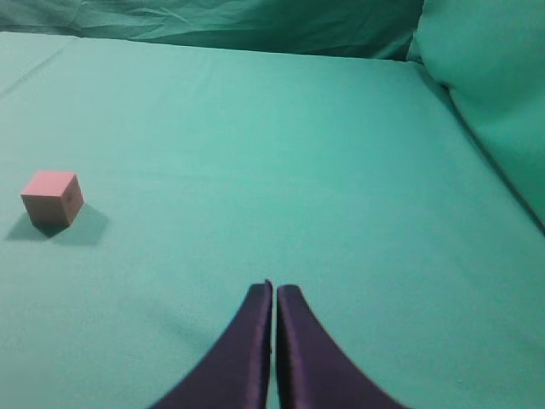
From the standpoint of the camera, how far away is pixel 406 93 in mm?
569

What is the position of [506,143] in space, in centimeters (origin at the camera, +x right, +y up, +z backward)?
(22.4, 4.4, -40.8)

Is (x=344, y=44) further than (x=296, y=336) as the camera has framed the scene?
Yes

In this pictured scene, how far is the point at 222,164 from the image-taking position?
0.414m

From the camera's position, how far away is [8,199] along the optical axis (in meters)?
0.354

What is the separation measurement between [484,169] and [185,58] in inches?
17.64

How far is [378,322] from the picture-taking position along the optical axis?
0.904 ft

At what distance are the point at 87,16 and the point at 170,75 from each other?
25.6 centimetres

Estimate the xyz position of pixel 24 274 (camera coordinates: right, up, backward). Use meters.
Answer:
(-0.173, -0.059, -0.292)

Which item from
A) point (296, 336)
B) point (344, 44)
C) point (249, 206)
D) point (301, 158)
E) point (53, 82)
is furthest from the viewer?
point (344, 44)

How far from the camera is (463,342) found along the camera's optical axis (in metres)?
0.267

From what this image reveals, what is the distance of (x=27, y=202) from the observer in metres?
0.317

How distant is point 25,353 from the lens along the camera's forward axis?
246 mm

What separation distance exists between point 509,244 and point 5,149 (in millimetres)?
468

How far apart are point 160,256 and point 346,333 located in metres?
0.144

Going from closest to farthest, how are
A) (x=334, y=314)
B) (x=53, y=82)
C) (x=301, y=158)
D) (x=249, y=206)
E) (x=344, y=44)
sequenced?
(x=334, y=314)
(x=249, y=206)
(x=301, y=158)
(x=53, y=82)
(x=344, y=44)

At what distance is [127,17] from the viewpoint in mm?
712

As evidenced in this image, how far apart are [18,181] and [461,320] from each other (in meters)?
0.376

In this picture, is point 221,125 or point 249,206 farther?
point 221,125

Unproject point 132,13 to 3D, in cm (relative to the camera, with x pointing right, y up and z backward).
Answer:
(-23.9, 29.5, -70.8)

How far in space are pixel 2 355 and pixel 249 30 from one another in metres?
0.590

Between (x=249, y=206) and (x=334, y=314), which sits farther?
(x=249, y=206)

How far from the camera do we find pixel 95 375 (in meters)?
0.237
